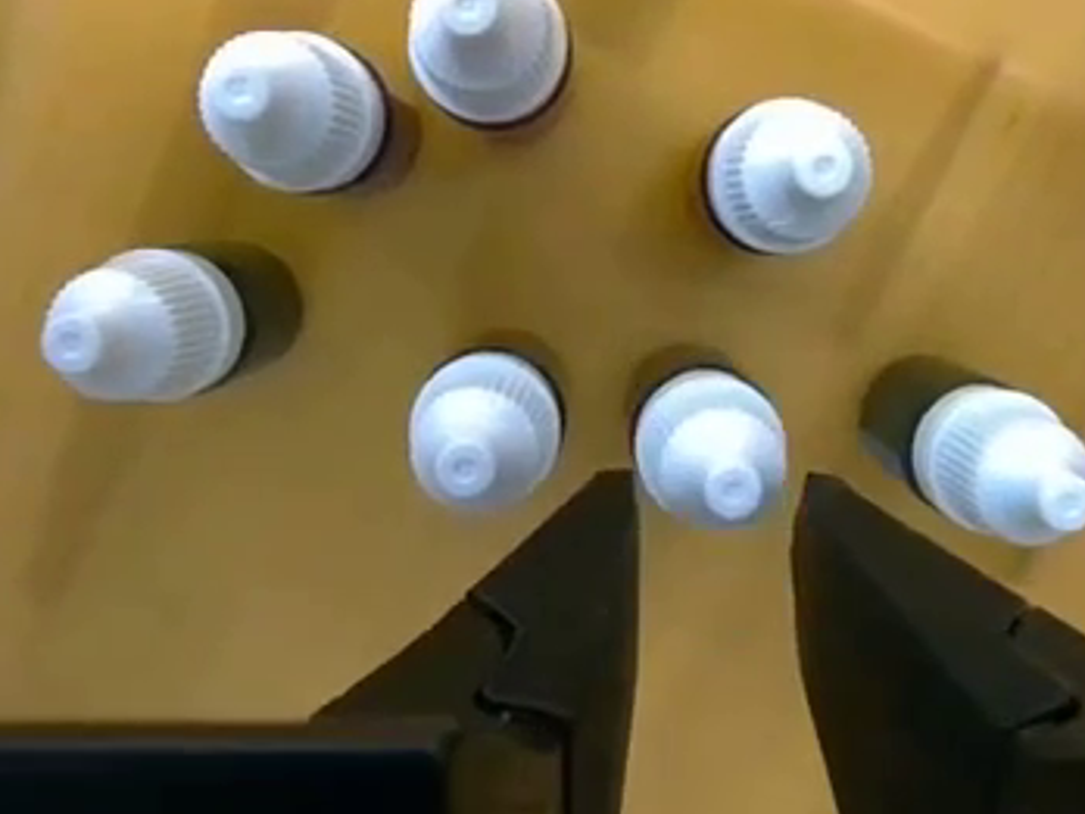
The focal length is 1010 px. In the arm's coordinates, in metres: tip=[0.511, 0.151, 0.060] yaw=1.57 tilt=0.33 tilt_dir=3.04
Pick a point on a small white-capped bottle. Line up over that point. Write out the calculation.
Small white-capped bottle: at (491, 32)
Where the gripper would land: (734, 528)
Gap right in the image ~ -0.025 m
Gap up in the image ~ 0.051 m
Image right, in the arm's axes = (cos(yaw), sin(yaw)) = (cos(1.57), sin(1.57)) = (0.001, 1.000)
Image up, in the arm's axes = (-sin(yaw), cos(yaw)) = (-1.000, 0.001)
Move = gap right * image right + gap up * image up = -0.025 * (0.001, 1.000) + 0.051 * (-1.000, 0.001) = (-0.051, -0.025) m
New position = tip + move = (0.511, 0.151) + (-0.051, -0.025) = (0.460, 0.126) m
Length of the move = sqrt((-0.051)**2 + (-0.025)**2) = 0.057 m
Lined up before moving (within 0.02 m)? 0.057 >= 0.02, so no
